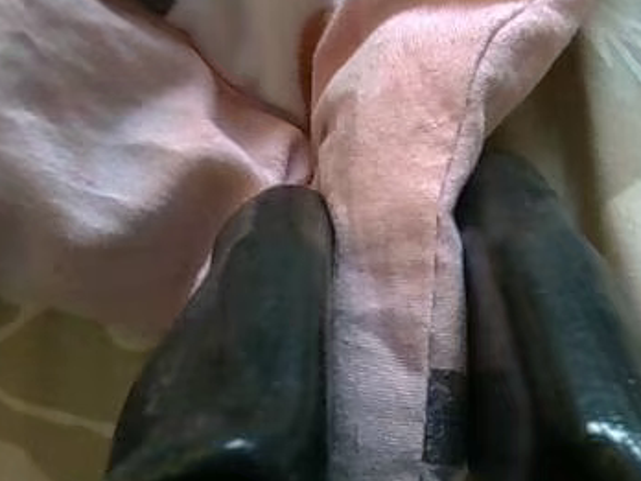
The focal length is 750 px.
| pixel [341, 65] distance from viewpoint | 0.10 metres |
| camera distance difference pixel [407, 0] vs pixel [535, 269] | 0.03 metres |
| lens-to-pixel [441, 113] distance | 0.08 metres |
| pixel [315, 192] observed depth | 0.09 metres |
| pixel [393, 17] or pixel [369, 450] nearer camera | pixel [369, 450] |
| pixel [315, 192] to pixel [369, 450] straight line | 0.03 metres |
